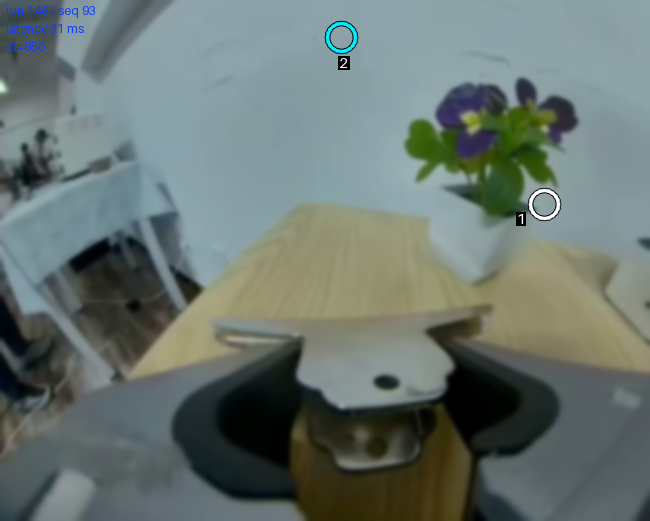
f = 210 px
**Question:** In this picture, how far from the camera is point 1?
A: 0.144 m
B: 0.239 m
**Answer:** B

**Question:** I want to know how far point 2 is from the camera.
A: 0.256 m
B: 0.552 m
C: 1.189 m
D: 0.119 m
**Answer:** A

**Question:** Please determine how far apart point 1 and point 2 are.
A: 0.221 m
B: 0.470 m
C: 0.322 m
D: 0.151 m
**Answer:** B

